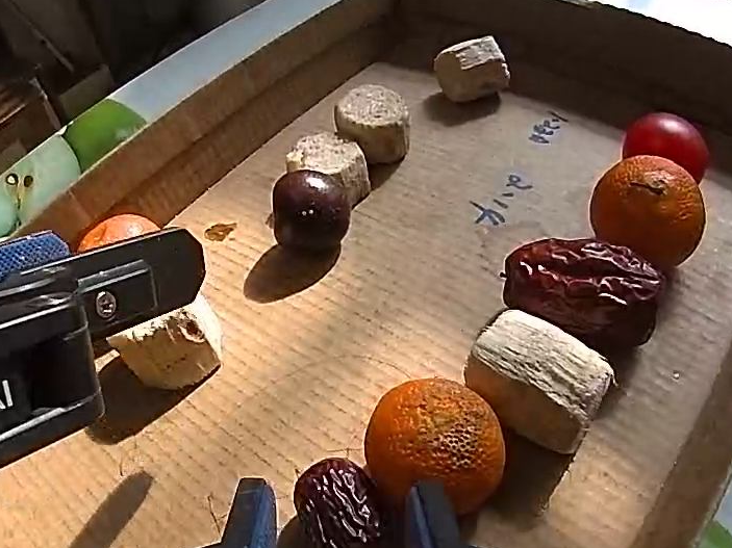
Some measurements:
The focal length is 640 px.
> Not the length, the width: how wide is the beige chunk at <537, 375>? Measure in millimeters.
33 mm, roughly.
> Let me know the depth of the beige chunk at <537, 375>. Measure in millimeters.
Roughly 138 mm.
